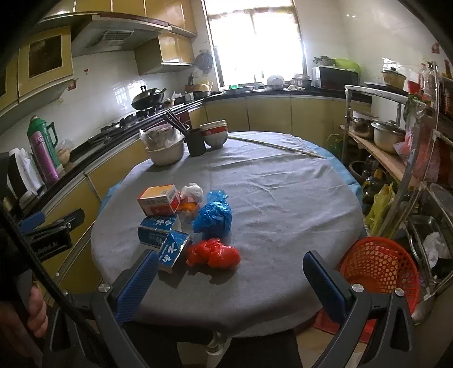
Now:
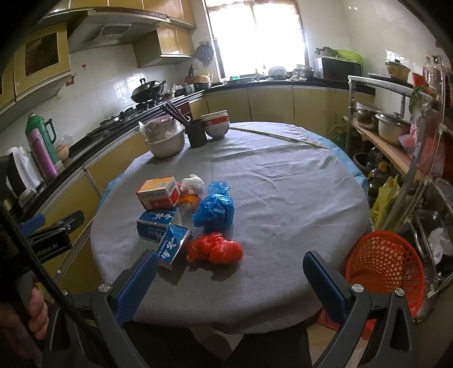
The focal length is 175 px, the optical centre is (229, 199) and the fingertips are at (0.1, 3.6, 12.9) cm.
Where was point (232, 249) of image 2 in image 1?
[230, 254]
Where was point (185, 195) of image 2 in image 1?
[185, 203]
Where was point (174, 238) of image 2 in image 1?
[174, 243]
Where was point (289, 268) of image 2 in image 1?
[284, 272]
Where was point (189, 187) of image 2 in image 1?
[189, 195]
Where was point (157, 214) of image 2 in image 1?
[158, 221]
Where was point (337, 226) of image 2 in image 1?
[331, 233]
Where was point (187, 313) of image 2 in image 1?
[187, 315]
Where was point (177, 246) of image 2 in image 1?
[178, 250]
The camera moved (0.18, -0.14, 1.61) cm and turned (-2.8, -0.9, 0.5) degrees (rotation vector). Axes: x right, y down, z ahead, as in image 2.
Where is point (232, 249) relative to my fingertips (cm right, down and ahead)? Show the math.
Match in image 1: (230, 254)
Lens distortion: small
Corrected for the turn = (230, 254) rotated by (2.8, 0.9, -0.5) degrees = (233, 245)
Parallax in y = 245 - 249 = -4 px, too small to triangulate
Depth ≈ 24.7 cm
Right of the camera ≈ 0.5 cm
Down from the camera ≈ 7.2 cm
Offset = (right, down, depth) - fingertips = (0.5, 7.2, 24.7) - (0.1, 3.6, 12.9) = (0.4, 3.6, 11.8) cm
Between the fingers? no
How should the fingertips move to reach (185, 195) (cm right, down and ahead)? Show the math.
Match in image 1: (185, 203)
Lens distortion: small
Corrected for the turn = (185, 203) rotated by (2.8, 0.9, -0.5) degrees = (188, 195)
Parallax in x = 188 - 185 = 3 px, too small to triangulate
Depth ≈ 37.2 cm
Right of the camera ≈ -9.5 cm
Down from the camera ≈ -0.9 cm
Offset = (right, down, depth) - fingertips = (-9.5, -0.9, 37.2) - (0.1, 3.6, 12.9) = (-9.6, -4.5, 24.3) cm
Between the fingers? no
